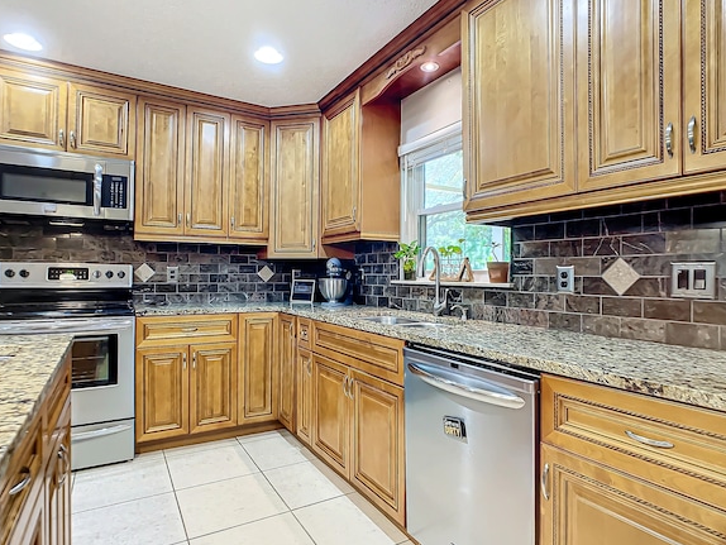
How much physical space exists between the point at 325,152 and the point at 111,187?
143 cm

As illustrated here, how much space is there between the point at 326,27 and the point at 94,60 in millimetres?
1456

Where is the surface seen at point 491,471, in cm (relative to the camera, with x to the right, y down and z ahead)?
(40, 62, 132)

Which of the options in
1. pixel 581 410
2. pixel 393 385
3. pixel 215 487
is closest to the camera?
pixel 581 410

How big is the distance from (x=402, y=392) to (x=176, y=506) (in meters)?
1.26

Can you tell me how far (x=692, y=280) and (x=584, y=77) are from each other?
2.47ft

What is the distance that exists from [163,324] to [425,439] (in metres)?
1.83

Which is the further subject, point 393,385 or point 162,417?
point 162,417

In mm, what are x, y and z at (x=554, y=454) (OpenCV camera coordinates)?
(524, 499, 1159)

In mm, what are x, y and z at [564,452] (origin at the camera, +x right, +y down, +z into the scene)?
(539, 480, 1132)

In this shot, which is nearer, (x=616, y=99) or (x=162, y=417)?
(x=616, y=99)

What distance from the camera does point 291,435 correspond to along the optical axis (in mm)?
2937

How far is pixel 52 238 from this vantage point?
2876 mm

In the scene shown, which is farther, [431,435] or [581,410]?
[431,435]

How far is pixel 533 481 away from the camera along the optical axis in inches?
47.3

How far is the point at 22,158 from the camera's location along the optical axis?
8.30ft

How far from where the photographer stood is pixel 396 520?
1794mm

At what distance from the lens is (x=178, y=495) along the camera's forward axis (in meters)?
2.14

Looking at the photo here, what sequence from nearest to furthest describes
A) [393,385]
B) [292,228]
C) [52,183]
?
1. [393,385]
2. [52,183]
3. [292,228]

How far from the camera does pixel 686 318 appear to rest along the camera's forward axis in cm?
141

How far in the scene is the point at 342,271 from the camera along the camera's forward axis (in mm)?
3277

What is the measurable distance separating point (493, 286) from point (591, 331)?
530mm

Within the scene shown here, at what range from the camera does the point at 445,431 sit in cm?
151
